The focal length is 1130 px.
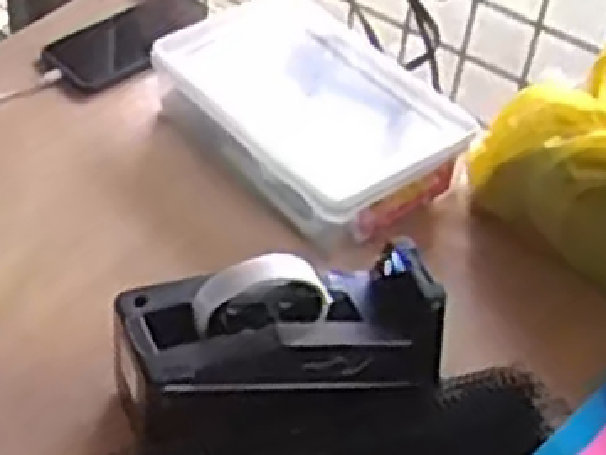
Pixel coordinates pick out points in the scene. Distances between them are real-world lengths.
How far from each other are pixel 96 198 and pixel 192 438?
10.07 inches

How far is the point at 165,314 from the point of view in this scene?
2.238 ft

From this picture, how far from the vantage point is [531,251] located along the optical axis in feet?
2.896

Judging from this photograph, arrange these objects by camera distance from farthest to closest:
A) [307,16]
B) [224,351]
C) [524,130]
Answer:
1. [307,16]
2. [524,130]
3. [224,351]

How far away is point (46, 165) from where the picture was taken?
36.20 inches

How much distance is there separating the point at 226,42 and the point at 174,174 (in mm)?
118

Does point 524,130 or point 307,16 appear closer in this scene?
point 524,130

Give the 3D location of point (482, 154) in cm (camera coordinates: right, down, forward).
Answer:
(13.7, -5.7, 91.5)

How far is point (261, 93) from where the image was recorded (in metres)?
0.915

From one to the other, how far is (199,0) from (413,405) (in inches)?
21.16

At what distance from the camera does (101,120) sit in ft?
3.183

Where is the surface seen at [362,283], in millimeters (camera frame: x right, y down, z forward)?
(38, 37, 748)

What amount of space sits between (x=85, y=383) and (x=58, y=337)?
0.147 ft

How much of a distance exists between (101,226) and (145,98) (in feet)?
0.488

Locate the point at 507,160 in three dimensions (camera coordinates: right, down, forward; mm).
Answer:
(151, -49, 885)

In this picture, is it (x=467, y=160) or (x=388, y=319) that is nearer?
(x=388, y=319)

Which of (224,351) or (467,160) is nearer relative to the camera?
(224,351)

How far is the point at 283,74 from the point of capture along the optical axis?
931 mm

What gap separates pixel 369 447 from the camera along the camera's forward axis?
2.375 ft

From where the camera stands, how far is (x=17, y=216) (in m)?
0.867

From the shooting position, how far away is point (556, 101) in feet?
2.832

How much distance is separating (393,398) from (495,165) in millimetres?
245

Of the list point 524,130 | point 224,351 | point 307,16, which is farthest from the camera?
point 307,16
